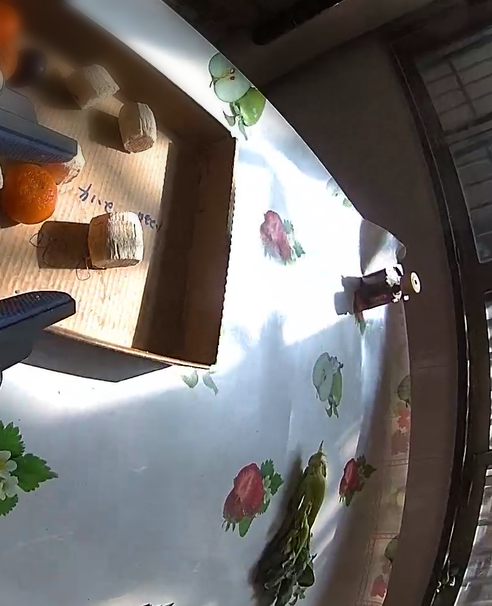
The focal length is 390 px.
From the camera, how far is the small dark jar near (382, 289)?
Approx. 58.6cm.

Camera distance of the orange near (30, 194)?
Approx. 16.8cm.

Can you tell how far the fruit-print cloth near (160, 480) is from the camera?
Approx. 25.2cm.

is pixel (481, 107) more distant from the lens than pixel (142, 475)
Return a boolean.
True

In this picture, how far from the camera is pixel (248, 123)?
Approx. 39.6cm.

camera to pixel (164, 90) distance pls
Approx. 26.6cm.

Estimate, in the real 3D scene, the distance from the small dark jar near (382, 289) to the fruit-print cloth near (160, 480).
Approx. 45.4cm.

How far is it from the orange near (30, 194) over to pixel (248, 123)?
Approx. 29.5cm.

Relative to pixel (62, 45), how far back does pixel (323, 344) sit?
Approx. 26.4cm.

